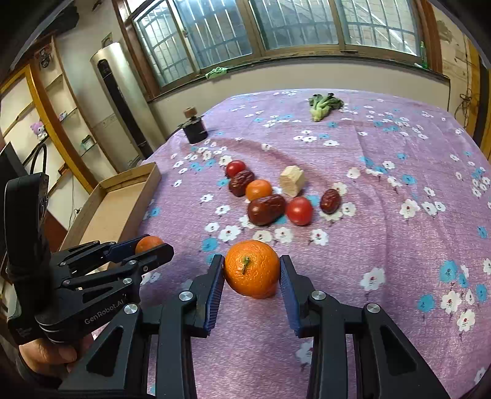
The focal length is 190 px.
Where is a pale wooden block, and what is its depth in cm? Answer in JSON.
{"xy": [292, 178], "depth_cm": 22.0}
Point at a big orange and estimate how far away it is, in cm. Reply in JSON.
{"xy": [251, 268], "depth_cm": 10.5}
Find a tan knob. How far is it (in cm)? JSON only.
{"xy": [190, 112], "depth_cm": 41.5}
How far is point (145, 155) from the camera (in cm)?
177.5
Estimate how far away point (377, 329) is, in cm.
5.1
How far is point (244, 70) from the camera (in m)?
1.138
